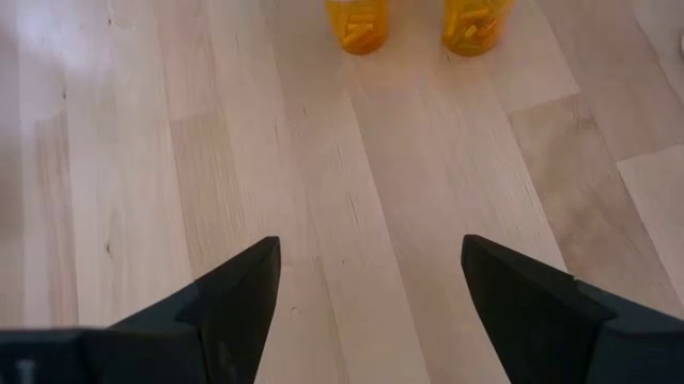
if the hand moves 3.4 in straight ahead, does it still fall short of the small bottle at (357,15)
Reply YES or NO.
YES
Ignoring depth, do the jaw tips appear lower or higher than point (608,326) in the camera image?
higher
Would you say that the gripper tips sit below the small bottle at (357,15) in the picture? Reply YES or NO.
YES
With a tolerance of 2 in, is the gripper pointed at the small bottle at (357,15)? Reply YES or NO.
NO
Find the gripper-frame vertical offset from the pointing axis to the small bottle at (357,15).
up by 3.3 in
